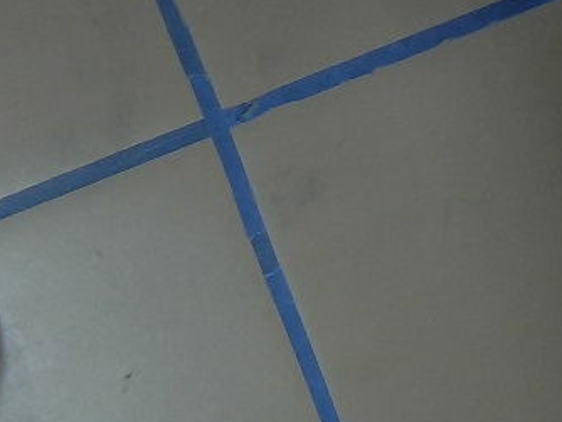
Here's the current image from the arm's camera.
What's the depth to the spot at pixel (283,281)?
41.8 centimeters
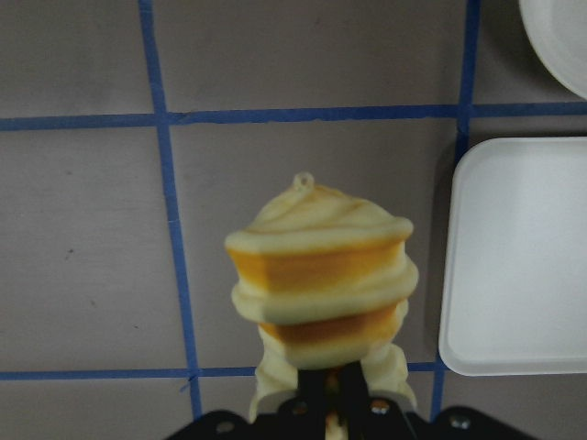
What's the depth to the spot at pixel (511,21)?
31.4 centimeters
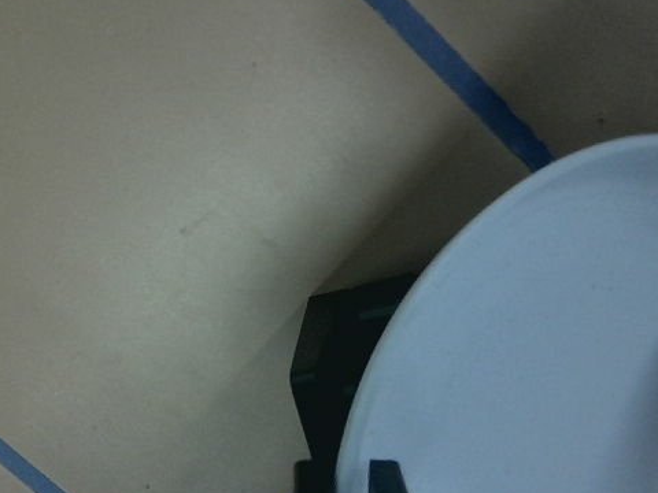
What's the depth to the spot at pixel (322,73)?
22.1 centimeters
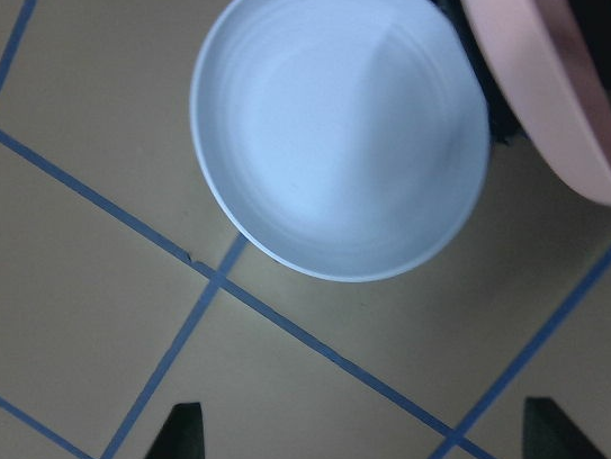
What's the depth to the spot at pixel (300,429)?
46.5 centimeters
